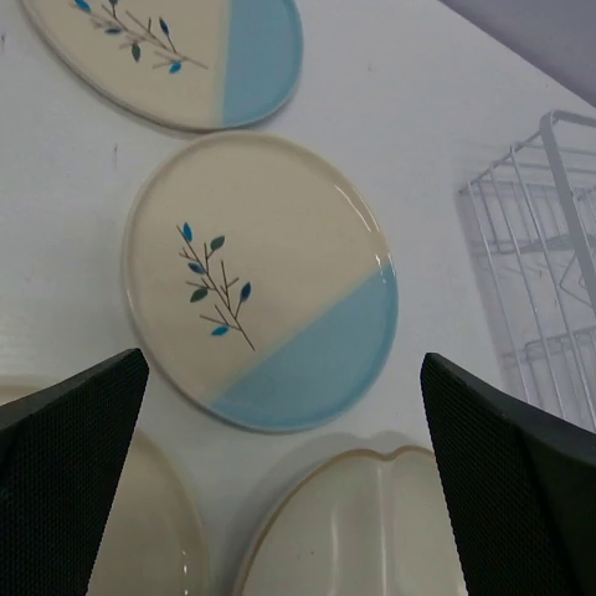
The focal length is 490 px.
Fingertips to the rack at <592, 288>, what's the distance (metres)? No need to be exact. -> About 0.30 metres from the rack at <592, 288>.
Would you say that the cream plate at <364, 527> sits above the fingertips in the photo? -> No.
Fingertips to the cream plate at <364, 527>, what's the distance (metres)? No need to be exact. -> About 0.23 metres from the cream plate at <364, 527>.
